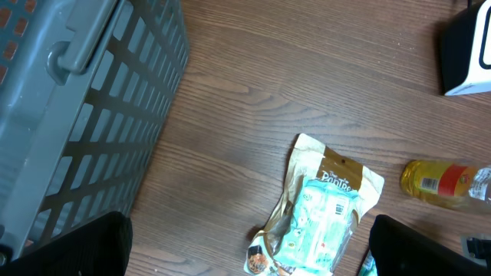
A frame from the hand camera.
(1) To grab the bottle at (449, 184), should the operator jog the gripper to the right or left, as seen in the camera image?
Solution: right
(2) If someone accidentally deleted half the image and the part of the grey basket at (101, 89) vanished, which half went, right or left?
Solution: left
(3) If an object at the centre and the grey basket at (101, 89) were listed from right to left, would the grey basket at (101, 89) be listed after or before the centre object?
Solution: after
